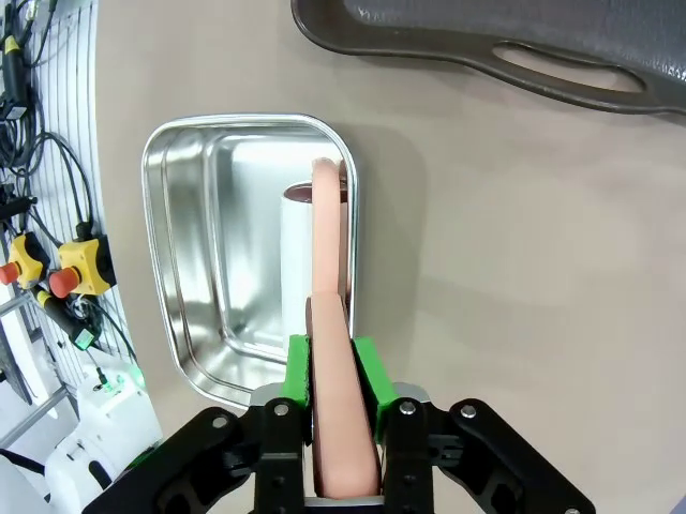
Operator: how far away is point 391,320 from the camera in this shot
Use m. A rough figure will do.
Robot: 0.25 metres
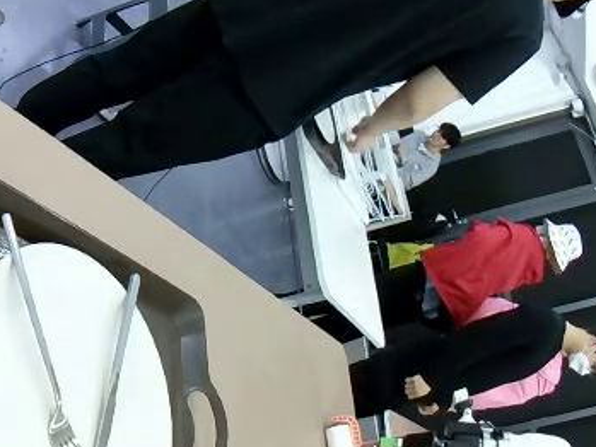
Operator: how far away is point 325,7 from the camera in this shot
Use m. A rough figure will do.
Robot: 1.11 metres
